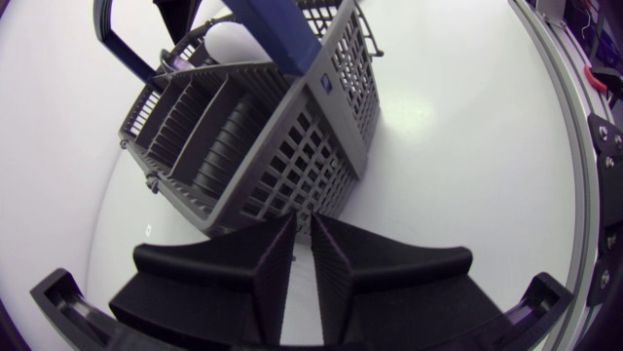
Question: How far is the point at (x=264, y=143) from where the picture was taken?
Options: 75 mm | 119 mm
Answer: 75 mm

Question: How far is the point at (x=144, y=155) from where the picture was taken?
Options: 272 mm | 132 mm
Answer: 132 mm

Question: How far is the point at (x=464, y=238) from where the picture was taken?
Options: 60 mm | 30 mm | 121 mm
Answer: 121 mm

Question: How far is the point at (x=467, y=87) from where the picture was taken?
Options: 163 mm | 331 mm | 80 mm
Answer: 163 mm

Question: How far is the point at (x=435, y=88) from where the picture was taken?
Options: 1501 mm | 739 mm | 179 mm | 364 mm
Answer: 179 mm

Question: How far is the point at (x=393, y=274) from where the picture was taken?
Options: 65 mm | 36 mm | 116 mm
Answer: 36 mm

